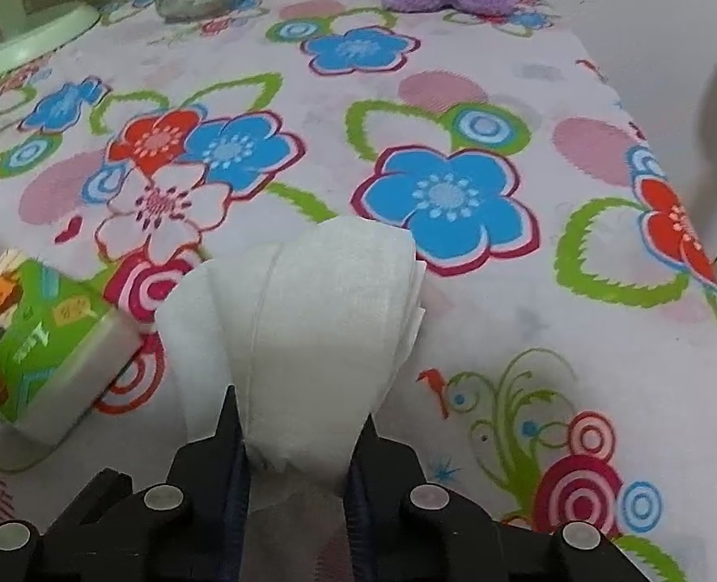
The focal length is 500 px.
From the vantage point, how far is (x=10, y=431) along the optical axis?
14.1cm

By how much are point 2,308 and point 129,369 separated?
0.173ft

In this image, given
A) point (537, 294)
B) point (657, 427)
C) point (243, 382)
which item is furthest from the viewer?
point (537, 294)

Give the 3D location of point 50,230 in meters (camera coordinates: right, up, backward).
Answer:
(-0.149, 0.029, -0.208)

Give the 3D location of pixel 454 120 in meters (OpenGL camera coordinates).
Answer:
(0.053, 0.090, -0.252)

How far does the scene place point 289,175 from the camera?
0.23 m

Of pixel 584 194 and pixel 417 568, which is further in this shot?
pixel 584 194

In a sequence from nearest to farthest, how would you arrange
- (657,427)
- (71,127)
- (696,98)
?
(657,427), (71,127), (696,98)

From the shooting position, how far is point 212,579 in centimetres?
6.3

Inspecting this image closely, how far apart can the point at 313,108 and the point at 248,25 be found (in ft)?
0.56

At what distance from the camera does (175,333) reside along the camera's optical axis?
136mm

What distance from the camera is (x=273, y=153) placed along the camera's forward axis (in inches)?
9.33

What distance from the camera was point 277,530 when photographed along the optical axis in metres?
0.12

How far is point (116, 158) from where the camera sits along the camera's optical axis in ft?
0.80

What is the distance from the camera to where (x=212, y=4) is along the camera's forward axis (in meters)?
0.38

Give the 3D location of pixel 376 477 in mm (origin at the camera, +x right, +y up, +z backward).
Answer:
(4, -34, -88)

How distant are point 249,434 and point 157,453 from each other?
0.201 ft

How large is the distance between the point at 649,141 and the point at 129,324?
27.11 inches

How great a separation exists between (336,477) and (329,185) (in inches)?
5.85

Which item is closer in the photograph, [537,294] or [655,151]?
[537,294]

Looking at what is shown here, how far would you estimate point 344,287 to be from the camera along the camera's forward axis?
0.11m

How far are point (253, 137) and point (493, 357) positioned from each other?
167mm

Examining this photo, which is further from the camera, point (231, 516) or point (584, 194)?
point (584, 194)
